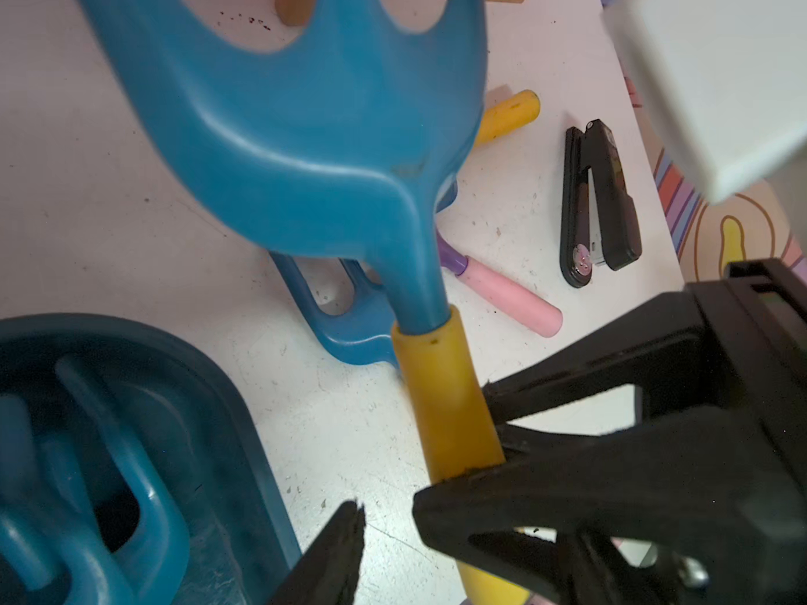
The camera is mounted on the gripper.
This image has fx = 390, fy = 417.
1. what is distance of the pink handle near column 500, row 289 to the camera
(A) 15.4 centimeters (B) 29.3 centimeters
(B) 29.3 centimeters
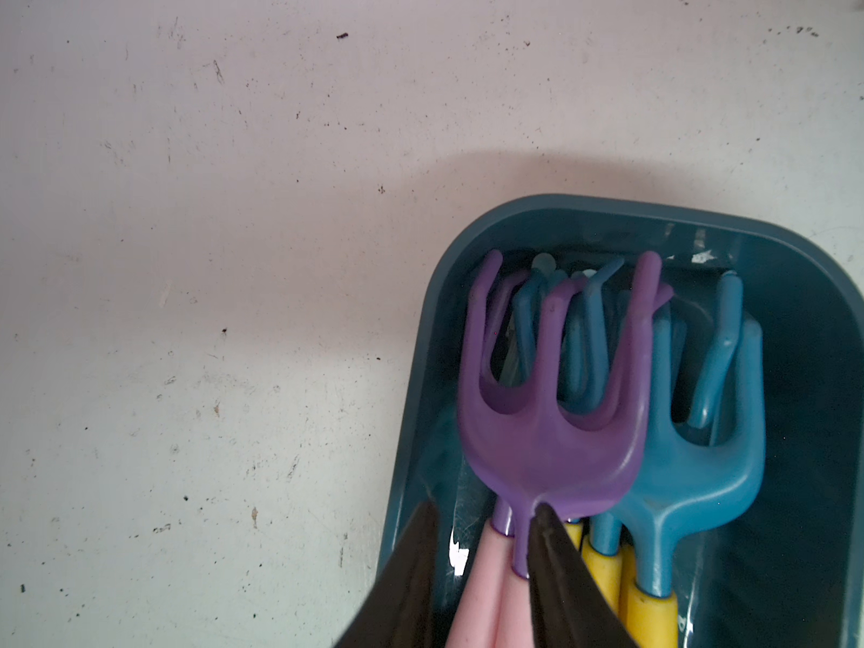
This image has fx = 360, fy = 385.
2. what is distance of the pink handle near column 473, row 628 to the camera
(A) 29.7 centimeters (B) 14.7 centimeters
(B) 14.7 centimeters
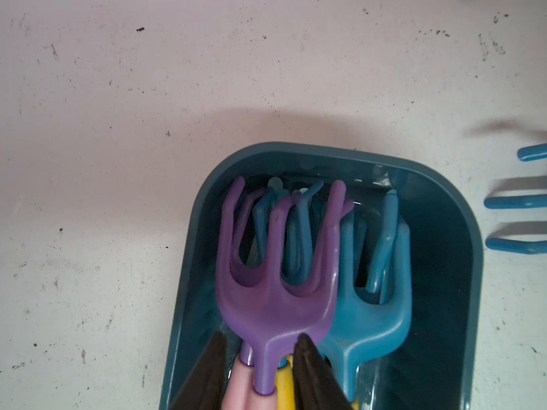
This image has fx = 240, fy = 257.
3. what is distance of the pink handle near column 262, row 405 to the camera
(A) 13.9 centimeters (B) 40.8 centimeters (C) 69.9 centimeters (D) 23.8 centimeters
(A) 13.9 centimeters
